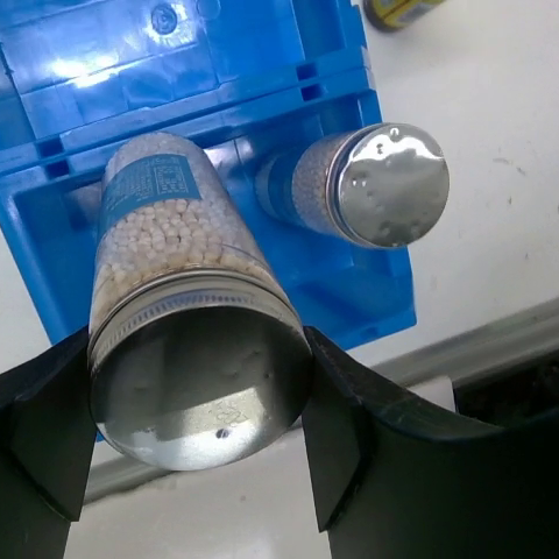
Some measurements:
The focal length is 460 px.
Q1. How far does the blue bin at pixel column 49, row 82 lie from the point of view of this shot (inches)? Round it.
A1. about 12 in

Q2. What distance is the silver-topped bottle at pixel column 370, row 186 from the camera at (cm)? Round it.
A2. about 21 cm

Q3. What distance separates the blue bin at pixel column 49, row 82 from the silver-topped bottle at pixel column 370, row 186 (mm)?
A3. about 228 mm

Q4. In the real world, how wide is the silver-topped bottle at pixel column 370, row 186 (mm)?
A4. about 49 mm

